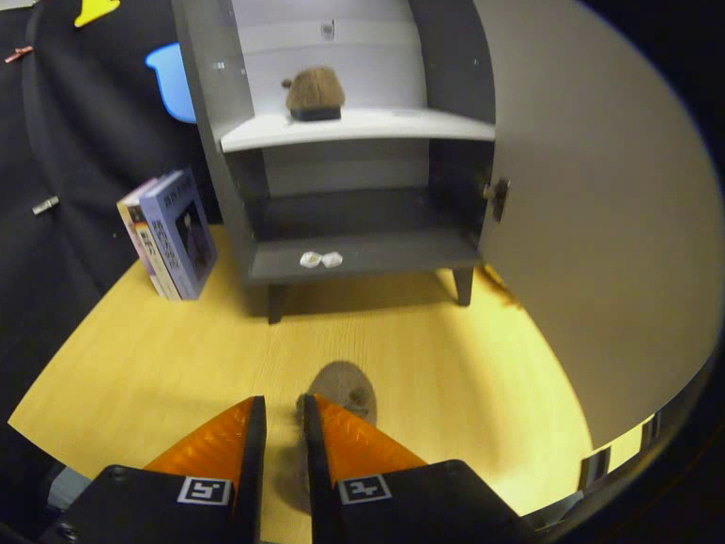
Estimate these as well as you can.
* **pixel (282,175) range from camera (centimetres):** 62
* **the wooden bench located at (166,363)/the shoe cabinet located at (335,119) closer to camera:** shoe cabinet
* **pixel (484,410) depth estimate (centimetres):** 35
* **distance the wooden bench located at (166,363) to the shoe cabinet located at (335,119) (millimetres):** 481
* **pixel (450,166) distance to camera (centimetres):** 53
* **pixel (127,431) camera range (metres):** 0.29
